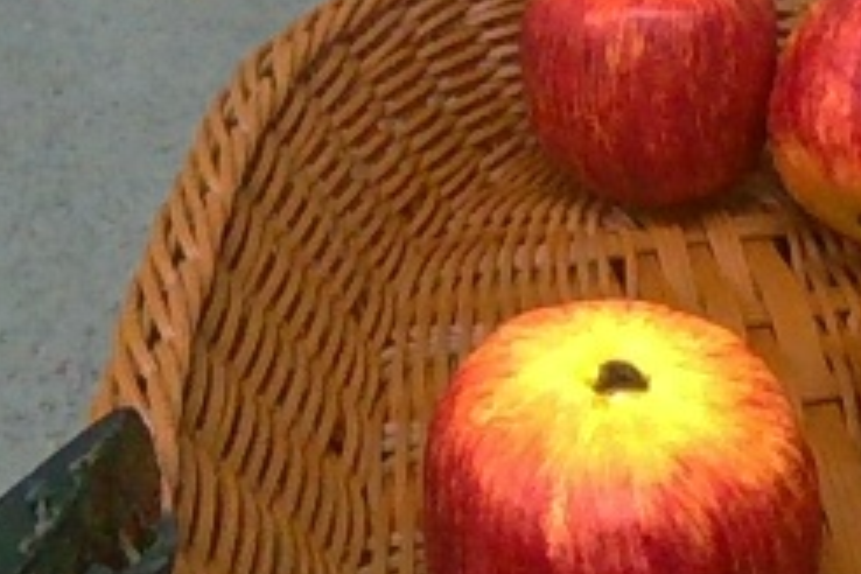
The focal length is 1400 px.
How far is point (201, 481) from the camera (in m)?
0.23
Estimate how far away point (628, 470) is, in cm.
21.3
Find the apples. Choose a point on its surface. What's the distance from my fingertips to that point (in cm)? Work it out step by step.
Where the fingertips would meet: pixel (716, 430), depth ≈ 10.2 cm
Apples: pixel (624, 530), depth ≈ 20.9 cm
Ahead = object depth - fingertip depth = 20.9 - 10.2 = 10.7 cm
Right of the fingertips ≈ -0.4 cm
Down from the fingertips ≈ 3.8 cm
Total distance = √(ahead² + right² + down²) = √(10.7² + (-0.4)² + 3.8²) = 11.4 cm
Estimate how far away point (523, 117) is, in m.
0.40
